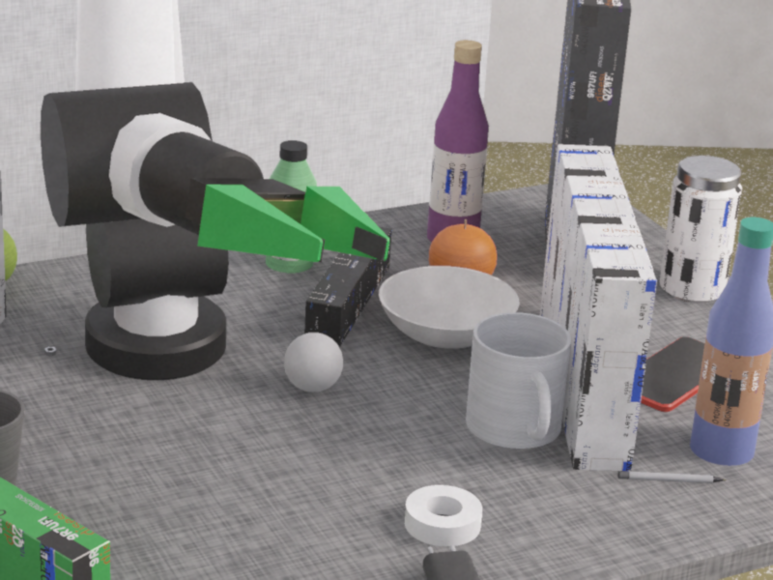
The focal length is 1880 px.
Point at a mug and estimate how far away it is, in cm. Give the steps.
Location: (518, 385)
Edges: (510, 446), (524, 313)
Span in pixels = sqrt((524 - 510)**2 + (446 - 313)**2) = 134 px
Physical span ~ 13.0 cm
Distance = focal length * physical span / span in pixels = 1880 * 13.0 / 134 = 182.4 cm
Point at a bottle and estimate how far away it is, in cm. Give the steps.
Location: (459, 147)
Edges: (453, 224), (469, 39)
Span in pixels = sqrt((469 - 453)**2 + (224 - 39)**2) = 186 px
Physical span ~ 20.8 cm
Distance = focal length * physical span / span in pixels = 1880 * 20.8 / 186 = 210.2 cm
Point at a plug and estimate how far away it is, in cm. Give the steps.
Location: (449, 565)
Edges: (423, 562), (472, 562)
Span in pixels = 472 - 423 = 49 px
Physical span ~ 4.0 cm
Distance = focal length * physical span / span in pixels = 1880 * 4.0 / 49 = 153.5 cm
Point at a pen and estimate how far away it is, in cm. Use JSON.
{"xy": [669, 477], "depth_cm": 170.1}
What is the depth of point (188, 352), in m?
1.809
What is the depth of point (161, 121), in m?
1.433
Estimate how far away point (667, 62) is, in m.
4.317
